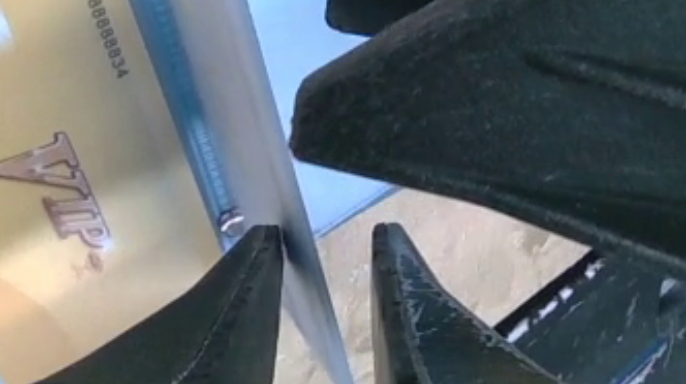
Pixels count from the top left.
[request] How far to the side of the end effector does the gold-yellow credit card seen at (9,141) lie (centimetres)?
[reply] 6.5 cm to the left
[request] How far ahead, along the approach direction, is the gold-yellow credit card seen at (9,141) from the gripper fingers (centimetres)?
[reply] 2.4 cm
